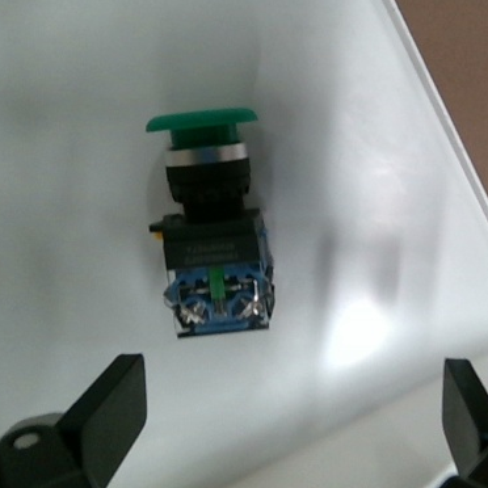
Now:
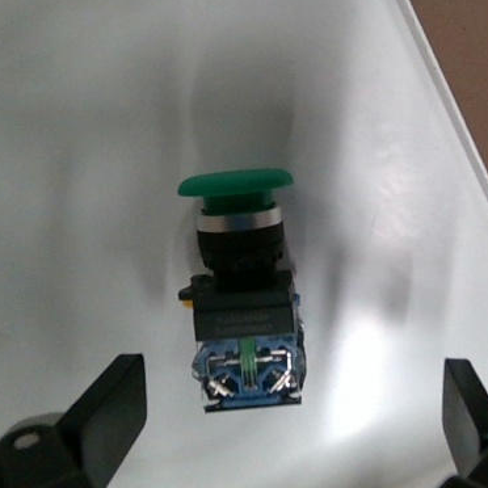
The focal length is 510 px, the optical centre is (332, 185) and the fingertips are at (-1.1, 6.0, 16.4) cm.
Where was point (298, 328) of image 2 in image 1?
[267, 261]
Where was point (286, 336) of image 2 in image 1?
[253, 264]
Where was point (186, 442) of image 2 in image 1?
[162, 368]
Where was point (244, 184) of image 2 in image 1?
[209, 118]
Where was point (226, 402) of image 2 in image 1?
[197, 328]
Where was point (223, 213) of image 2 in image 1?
[189, 147]
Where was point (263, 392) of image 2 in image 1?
[232, 319]
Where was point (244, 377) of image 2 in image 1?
[214, 304]
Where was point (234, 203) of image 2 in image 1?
[199, 138]
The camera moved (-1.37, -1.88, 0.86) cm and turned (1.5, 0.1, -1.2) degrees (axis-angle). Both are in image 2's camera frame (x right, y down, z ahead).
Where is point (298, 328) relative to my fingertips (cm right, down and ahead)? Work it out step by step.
In image 1: (267, 261)
Lens distortion: small
Corrected for the turn = (267, 261) rotated by (-1.5, -0.1, 1.2) degrees = (264, 273)
Shift in y = 273 − 328 = -55 px
Pixels from centre = 273 − 185 = 88 px
Depth = (focal length × move down − pixels from centre × move ahead) ÷ shift = (510 × (-1.88) − 88 × 0.86) ÷ (-55) = (-958.8 − 75.68) ÷ (-55) = -1034.48 ÷ (-55) = 18.8 cm
Right of the camera = (x − centre x) × depth ÷ focal length = (298 − 332) × 18.8 ÷ 510 = -1.3 cm
Down from the camera = (y − centre y) × depth ÷ focal length = (328 − 185) × 18.8 ÷ 510 = 5.3 cm
Offset = (right, down, depth) − fingertips = (-1.3, 5.3, 18.8) − (-1.1, 6.0, 16.4) = (-0.2, -0.7, 2.4) cm
Between the fingers? no
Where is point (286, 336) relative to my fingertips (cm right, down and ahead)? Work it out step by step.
In image 1: (253, 264)
Lens distortion: small
Corrected for the turn = (253, 264) rotated by (-1.5, -0.1, 1.2) degrees = (250, 276)
Shift in y = 276 − 336 = -60 px
Pixels from centre = 276 − 185 = 91 px
Depth = (focal length × move down − pixels from centre × move ahead) ÷ shift = (510 × (-1.88) − 91 × 0.86) ÷ (-60) = (-958.8 − 78.26) ÷ (-60) = -1037.06 ÷ (-60) = 17.3 cm
Right of the camera = (x − centre x) × depth ÷ focal length = (286 − 332) × 17.3 ÷ 510 = -1.6 cm
Down from the camera = (y − centre y) × depth ÷ focal length = (336 − 185) × 17.3 ÷ 510 = 5.1 cm
Offset = (right, down, depth) − fingertips = (-1.6, 5.1, 17.3) − (-1.1, 6.0, 16.4) = (-0.5, -0.9, 0.9) cm
Between the fingers? maybe
